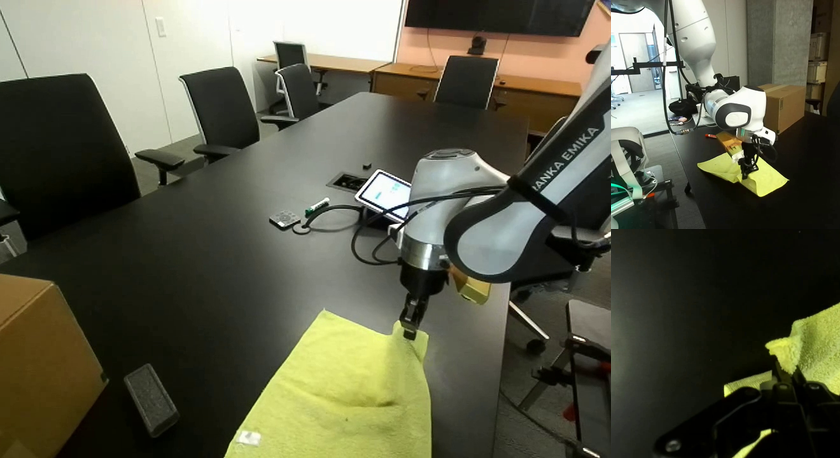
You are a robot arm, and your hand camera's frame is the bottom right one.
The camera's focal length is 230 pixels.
How far back from the lens is the point at [648, 331]? No need to be exact. Write numbers in words.
Twenty-four centimetres
How far back from the lens is the point at [672, 273]? No need to be exact. Write numbers in words.
Twenty-three centimetres
How far back from the lens is the point at [722, 358]? No need to be exact. Write numbers in words.
Twenty-five centimetres
How far back from the lens is the point at [693, 408]? No need to be exact. Write numbers in words.
Twenty-seven centimetres
How far back from the lens is the point at [717, 334]? No need to be exact. Write numbers in words.
Twenty-five centimetres
How far back from the lens is the point at [760, 305]? No need to be exact. Write numbers in words.
Twenty-four centimetres
Could you tell me how far apart the point at [648, 331] and the point at [717, 334] really are? No need to be exact. Write numbers in words.
Seven centimetres
does the point at [632, 348] sit further than 10 centimetres away from the lens
Answer yes or no.
Yes
